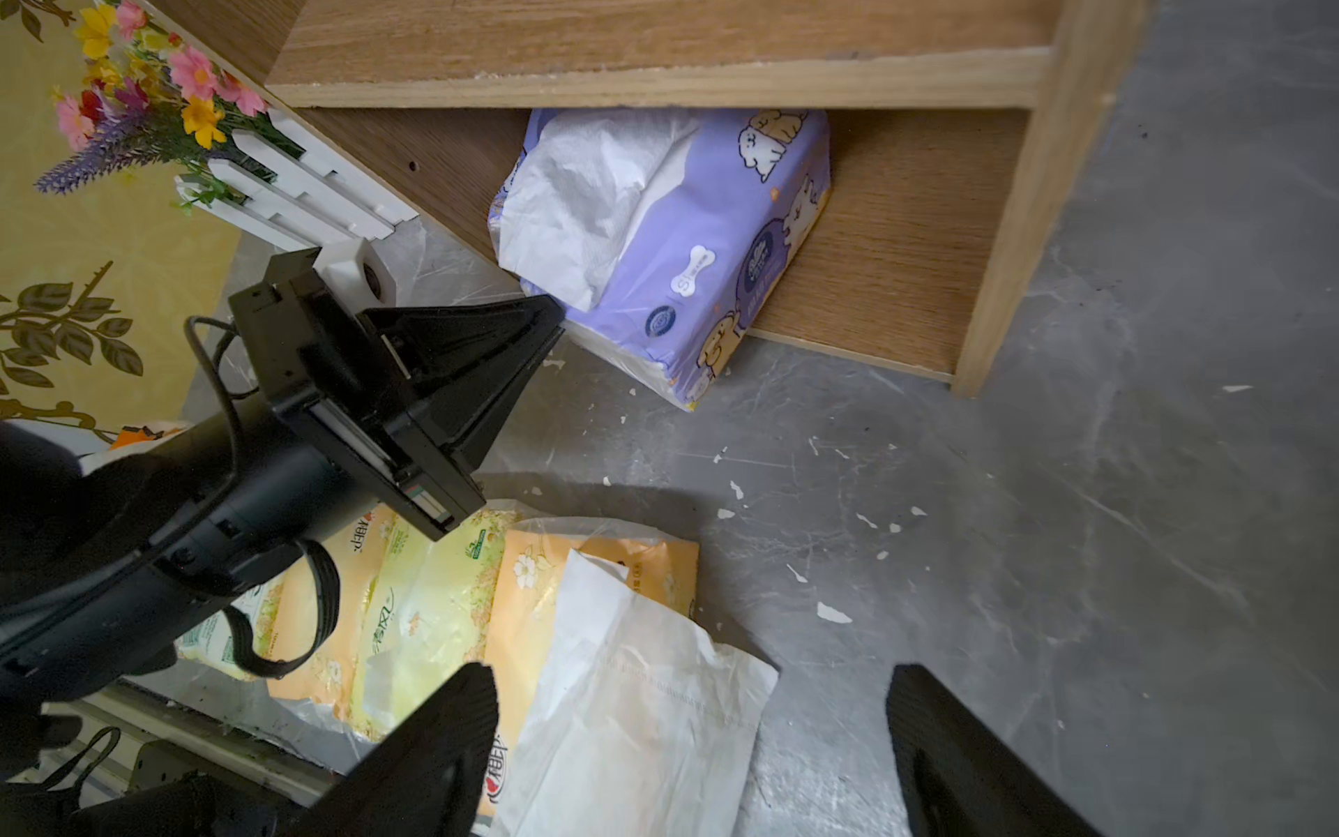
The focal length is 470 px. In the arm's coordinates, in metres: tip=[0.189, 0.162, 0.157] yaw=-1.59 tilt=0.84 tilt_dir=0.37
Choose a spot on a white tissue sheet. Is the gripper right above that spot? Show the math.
White tissue sheet: at (634, 748)
Where the gripper would land: (810, 622)
Error right in the image ≈ -0.070 m
Error up in the image ≈ -0.046 m
Image right, in the arm's axes = (cos(yaw), sin(yaw)) = (cos(-1.59), sin(-1.59)) = (-0.019, -1.000)
Image up, in the arm's axes = (-sin(yaw), cos(yaw)) = (1.000, -0.019)
Move = error right × image right + error up × image up = -0.070 × (-0.019, -1.000) + (-0.046) × (1.000, -0.019) = (-0.045, 0.071) m
Target = tip + move = (0.189, 0.162) + (-0.045, 0.071) = (0.144, 0.233) m
Length of the move = √((-0.045)² + 0.071²) = 0.084 m
Lined up (within 0.02 m)? 0.084 ≥ 0.02, so no
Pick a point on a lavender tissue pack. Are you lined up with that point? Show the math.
Lavender tissue pack: at (653, 213)
Where the gripper would land: (810, 622)
Error right in the image ≈ -0.043 m
Error up in the image ≈ 0.167 m
Image right, in the arm's axes = (cos(yaw), sin(yaw)) = (cos(-1.59), sin(-1.59)) = (-0.019, -1.000)
Image up, in the arm's axes = (-sin(yaw), cos(yaw)) = (1.000, -0.019)
Move = error right × image right + error up × image up = -0.043 × (-0.019, -1.000) + 0.167 × (1.000, -0.019) = (0.168, 0.040) m
Target = tip + move = (0.189, 0.162) + (0.168, 0.040) = (0.357, 0.202) m
Length of the move = √(0.168² + 0.040²) = 0.173 m
Lined up (within 0.02 m)? 0.173 ≥ 0.02, so no
